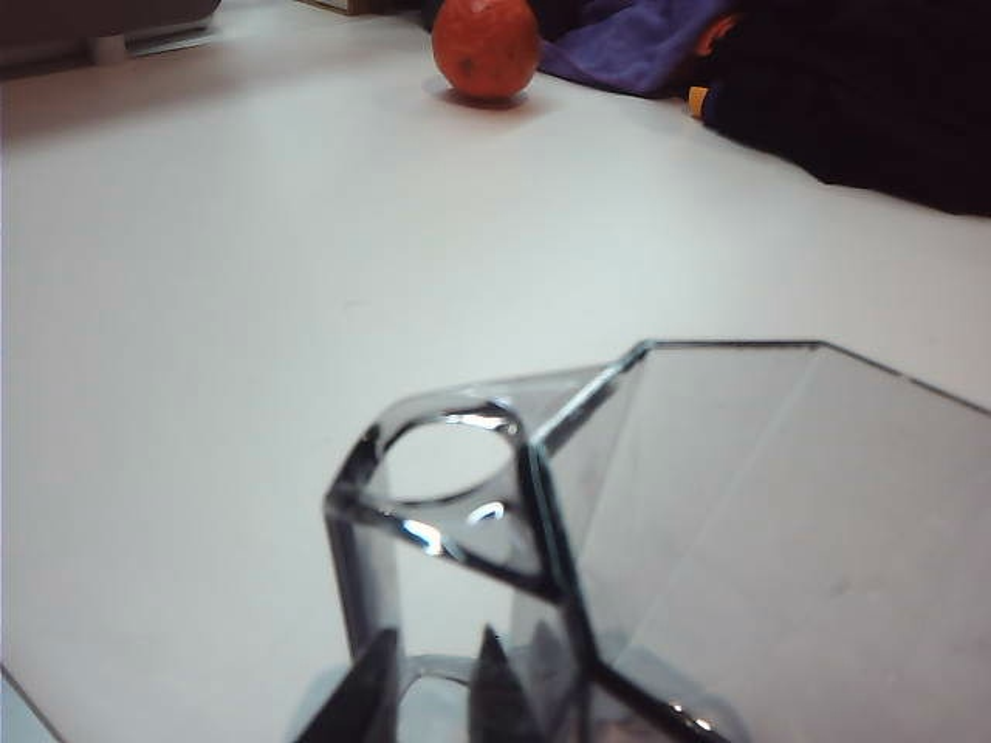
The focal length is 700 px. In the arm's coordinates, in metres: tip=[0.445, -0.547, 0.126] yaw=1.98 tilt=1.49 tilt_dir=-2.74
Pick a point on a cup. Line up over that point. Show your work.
Cup: at (744, 528)
Spot straight below the gripper: below the picture
Error right in the picture ≈ 0.087 m
Error up in the picture ≈ 0.101 m
Picture right, in the arm's axes = (cos(yaw), sin(yaw)) = (cos(1.98), sin(1.98)) = (-0.398, 0.917)
Picture up, in the arm's axes = (-sin(yaw), cos(yaw)) = (-0.917, -0.398)
Move = error right * picture right + error up * picture up = 0.087 * (-0.398, 0.917) + 0.101 * (-0.917, -0.398) = (-0.127, 0.040) m
New position = tip + move = (0.445, -0.547) + (-0.127, 0.040) = (0.318, -0.507) m
Distance to move = sqrt((-0.127)^2 + 0.040^2) = 0.133 m
Lined up before the move (within 0.02 m)? 0.133 >= 0.02, so no
